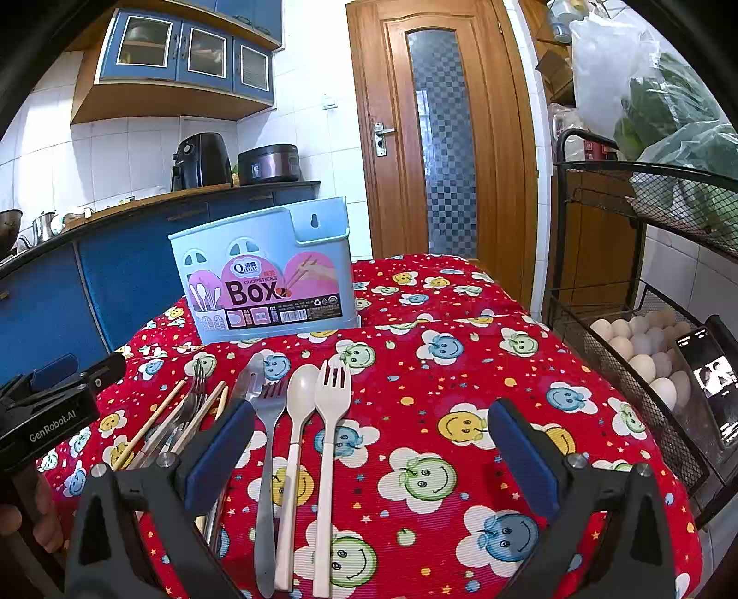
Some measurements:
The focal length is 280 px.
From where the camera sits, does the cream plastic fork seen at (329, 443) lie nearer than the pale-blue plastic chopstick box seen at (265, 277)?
Yes
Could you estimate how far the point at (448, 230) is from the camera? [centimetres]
About 133 centimetres
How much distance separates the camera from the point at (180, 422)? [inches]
About 7 inches
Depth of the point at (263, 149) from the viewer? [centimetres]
About 108 centimetres
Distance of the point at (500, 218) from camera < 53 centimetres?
No
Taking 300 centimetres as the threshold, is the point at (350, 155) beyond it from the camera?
No
